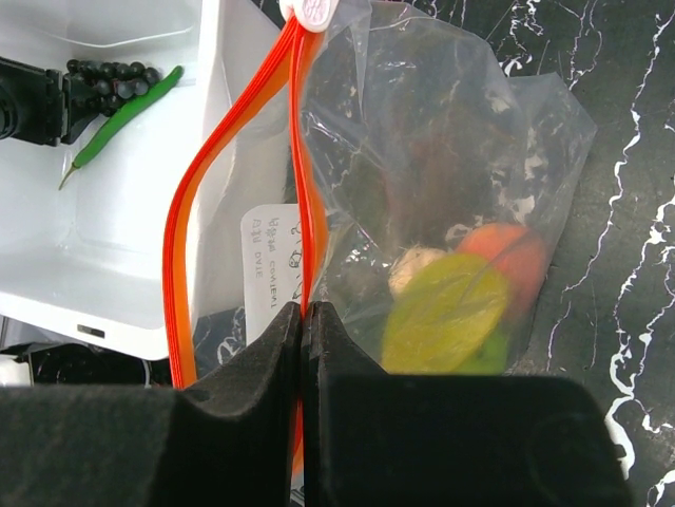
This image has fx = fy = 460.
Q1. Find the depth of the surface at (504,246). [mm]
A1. Approximately 332 millimetres

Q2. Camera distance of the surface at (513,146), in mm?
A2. Approximately 349 millimetres

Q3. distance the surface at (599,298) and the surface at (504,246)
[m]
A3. Approximately 0.075 metres

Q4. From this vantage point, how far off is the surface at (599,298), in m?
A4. Approximately 0.325 metres

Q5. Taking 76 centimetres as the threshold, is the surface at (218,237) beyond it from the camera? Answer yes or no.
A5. No

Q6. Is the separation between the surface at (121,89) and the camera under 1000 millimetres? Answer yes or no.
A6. Yes

